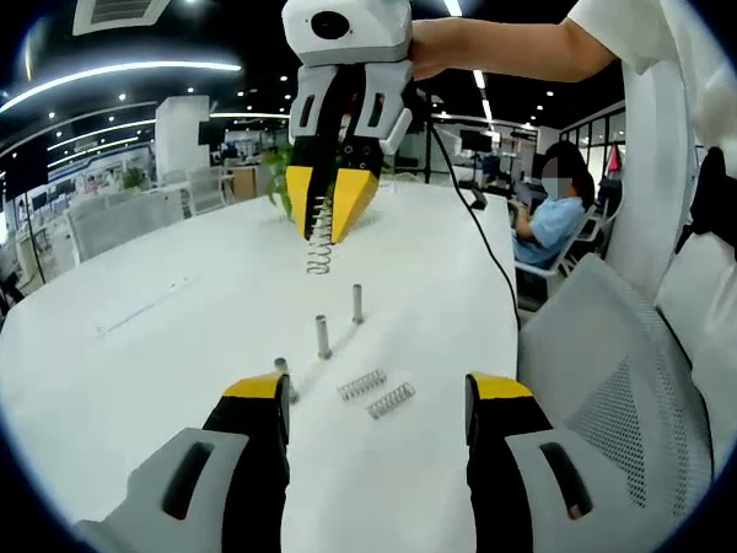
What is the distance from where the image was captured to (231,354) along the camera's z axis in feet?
0.960

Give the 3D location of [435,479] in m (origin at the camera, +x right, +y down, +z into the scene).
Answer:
(0.056, 0.175, 0.167)

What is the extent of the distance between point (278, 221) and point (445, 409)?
2.545ft

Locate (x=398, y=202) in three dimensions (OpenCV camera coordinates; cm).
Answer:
(13.8, -34.1, 115.6)

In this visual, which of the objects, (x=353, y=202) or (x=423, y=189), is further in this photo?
(x=423, y=189)

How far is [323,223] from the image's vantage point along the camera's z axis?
0.163m

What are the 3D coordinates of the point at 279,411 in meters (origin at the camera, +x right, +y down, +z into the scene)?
(-0.032, 0.049, 0.081)

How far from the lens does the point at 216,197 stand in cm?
264.9

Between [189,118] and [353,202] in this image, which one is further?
[189,118]

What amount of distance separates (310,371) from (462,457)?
0.625ft

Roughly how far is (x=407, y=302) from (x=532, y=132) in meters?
6.612

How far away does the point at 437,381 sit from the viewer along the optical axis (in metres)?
0.273

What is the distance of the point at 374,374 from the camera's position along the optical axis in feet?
0.928

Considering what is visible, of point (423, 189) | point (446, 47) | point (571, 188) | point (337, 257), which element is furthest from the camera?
point (423, 189)

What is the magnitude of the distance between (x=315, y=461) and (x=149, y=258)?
2.329 ft

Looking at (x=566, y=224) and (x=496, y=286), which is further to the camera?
(x=566, y=224)

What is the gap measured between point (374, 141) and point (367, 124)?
0.043 feet

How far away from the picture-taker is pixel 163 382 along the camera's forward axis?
227 millimetres

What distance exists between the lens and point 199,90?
11.455ft

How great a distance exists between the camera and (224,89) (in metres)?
3.782

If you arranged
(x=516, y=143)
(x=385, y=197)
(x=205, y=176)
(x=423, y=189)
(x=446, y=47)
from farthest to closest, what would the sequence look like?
(x=516, y=143) → (x=205, y=176) → (x=423, y=189) → (x=385, y=197) → (x=446, y=47)

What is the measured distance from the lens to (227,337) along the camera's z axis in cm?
32.0

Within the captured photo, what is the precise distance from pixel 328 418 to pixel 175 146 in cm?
584.7
